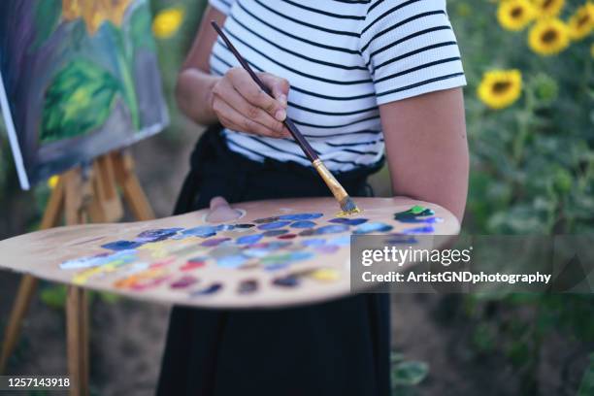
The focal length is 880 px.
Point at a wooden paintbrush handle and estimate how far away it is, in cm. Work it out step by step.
Position in the image: (265, 89)
Edges: (212, 20), (315, 159)
Apparent size = sqrt((315 - 212)^2 + (159 - 20)^2) = 173 px
Physical size: about 19.0 cm
Depth = focal length * physical size / apparent size = 880 * 19.0 / 173 = 96.6 cm
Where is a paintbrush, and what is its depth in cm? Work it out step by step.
Position in the image: (298, 137)
Edges: (213, 20), (354, 213)
Apparent size = sqrt((354 - 213)^2 + (213 - 20)^2) = 239 px
Physical size: about 26.0 cm
Depth = focal length * physical size / apparent size = 880 * 26.0 / 239 = 95.7 cm
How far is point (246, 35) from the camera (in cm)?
104.6
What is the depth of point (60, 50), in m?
1.23
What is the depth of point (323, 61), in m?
0.97
